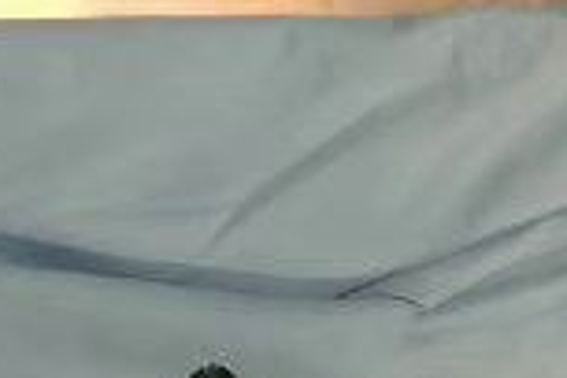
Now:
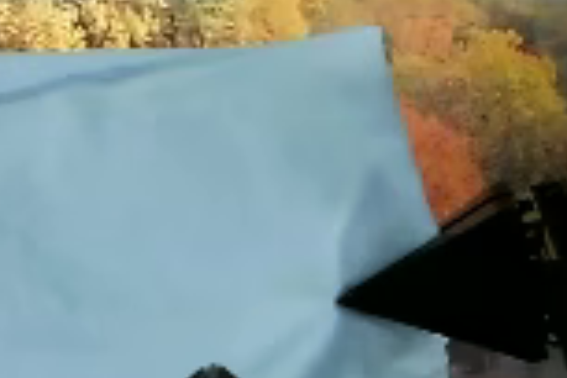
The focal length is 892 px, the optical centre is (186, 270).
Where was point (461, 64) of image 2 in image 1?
out of view
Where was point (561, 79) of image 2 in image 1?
out of view
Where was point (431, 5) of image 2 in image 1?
out of view
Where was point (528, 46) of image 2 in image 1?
out of view
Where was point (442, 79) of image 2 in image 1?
out of view
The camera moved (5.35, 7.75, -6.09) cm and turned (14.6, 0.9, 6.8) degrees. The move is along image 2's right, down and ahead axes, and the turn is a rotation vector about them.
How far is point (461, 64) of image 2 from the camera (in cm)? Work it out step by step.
In image 1: out of view, so can't triangulate
Depth ≈ 40.7 cm
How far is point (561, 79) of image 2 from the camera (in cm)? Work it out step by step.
In image 1: out of view, so can't triangulate
Depth ≈ 43.2 cm
